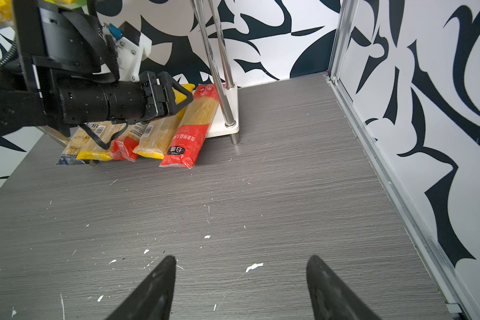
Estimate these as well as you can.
Q1. Estimate how much forward motion is left before the fingertips draw even with the shelved red bag at 190,134.
A1. approximately 34.2 cm

Q2. Is the outer yellow bag at 158,134 right of the gripper or left of it?
A2. left

Q3. how much further forward from the fingertips to the outer yellow bag at 158,134
A3. approximately 36.1 cm

Q4. Can you see if the shelved red bag at 190,134 is left of the fingertips?
A4. yes

